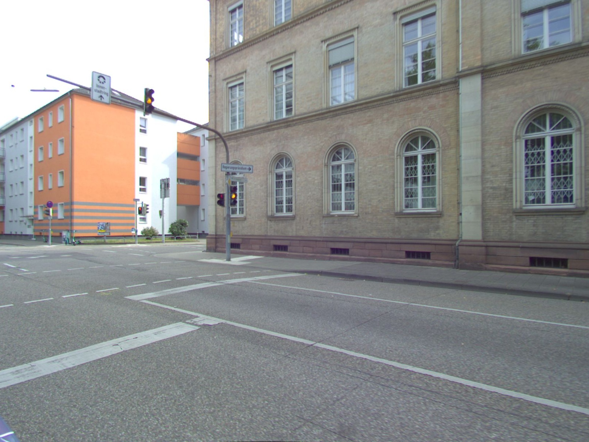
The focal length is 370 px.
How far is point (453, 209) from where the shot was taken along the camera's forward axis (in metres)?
12.2

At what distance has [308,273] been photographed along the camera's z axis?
1182cm

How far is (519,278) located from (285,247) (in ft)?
30.2

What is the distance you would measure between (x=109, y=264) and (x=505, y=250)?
522 inches

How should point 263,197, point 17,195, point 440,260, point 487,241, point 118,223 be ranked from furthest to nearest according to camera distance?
point 17,195 > point 118,223 > point 263,197 > point 440,260 > point 487,241

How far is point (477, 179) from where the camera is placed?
11.4m

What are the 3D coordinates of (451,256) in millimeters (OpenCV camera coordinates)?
(4982, 1099, 12147)

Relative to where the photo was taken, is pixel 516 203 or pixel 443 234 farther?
pixel 443 234

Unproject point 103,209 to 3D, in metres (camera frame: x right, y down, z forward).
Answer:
(-16.66, -1.01, 30.96)

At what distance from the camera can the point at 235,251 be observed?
18.0 metres

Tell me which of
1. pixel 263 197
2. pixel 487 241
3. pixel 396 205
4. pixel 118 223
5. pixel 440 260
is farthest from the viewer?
pixel 118 223

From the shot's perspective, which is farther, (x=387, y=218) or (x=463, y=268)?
(x=387, y=218)

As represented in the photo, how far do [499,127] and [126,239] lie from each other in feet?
101

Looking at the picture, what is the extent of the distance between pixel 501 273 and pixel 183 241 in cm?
2708

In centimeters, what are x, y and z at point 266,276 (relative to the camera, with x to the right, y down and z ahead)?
(-80, 153, 1045)

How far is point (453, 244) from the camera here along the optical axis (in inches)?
475

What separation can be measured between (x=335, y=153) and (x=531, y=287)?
335 inches

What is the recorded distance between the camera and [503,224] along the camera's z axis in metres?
11.1

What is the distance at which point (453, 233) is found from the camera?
40.0 feet

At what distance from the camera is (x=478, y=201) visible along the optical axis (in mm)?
11394

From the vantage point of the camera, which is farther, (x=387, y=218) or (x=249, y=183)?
(x=249, y=183)

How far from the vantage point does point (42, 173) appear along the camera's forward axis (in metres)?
33.3

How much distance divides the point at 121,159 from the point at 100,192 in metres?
3.57
